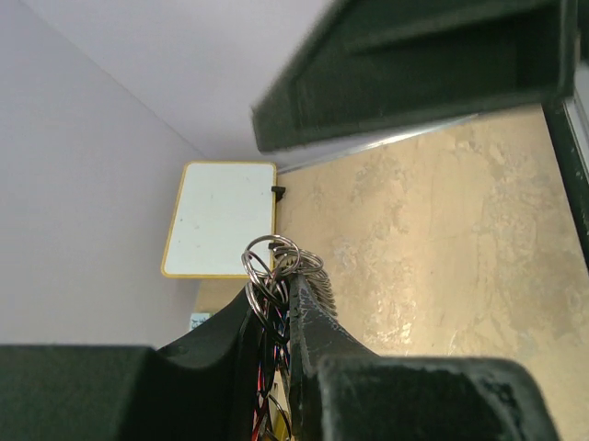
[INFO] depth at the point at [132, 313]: 26.8 in
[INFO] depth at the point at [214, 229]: 28.7 in
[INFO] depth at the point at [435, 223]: 22.7 in
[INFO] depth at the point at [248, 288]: 4.8 in
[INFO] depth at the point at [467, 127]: 24.9 in
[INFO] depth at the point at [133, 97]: 30.2 in
